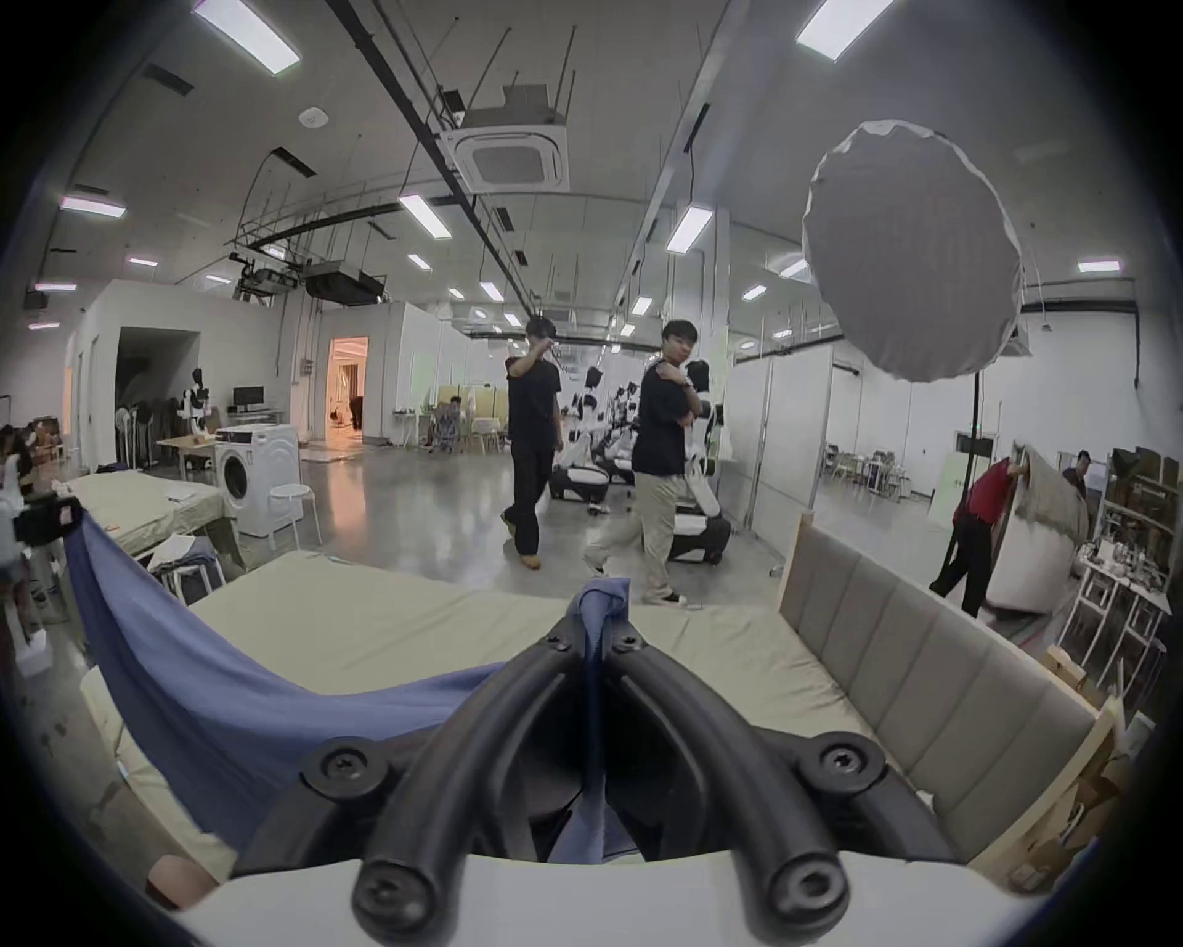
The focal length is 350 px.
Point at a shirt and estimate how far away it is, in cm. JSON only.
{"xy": [659, 452], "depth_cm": 193.5}
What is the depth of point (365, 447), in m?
6.414
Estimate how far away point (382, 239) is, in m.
6.064
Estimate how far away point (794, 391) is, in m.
2.712
